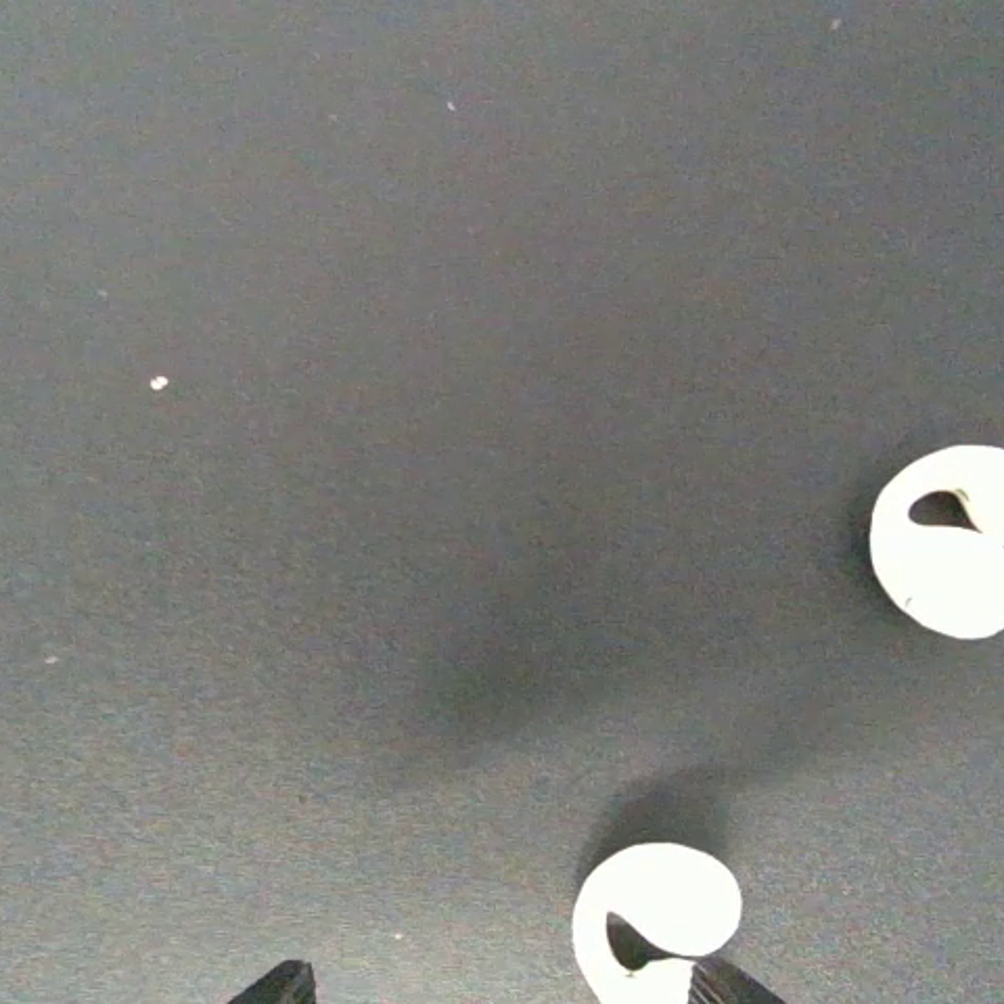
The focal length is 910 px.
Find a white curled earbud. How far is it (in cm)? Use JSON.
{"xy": [946, 569], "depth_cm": 13.0}
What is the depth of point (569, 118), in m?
0.150
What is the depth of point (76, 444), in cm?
14.8
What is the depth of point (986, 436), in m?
0.140
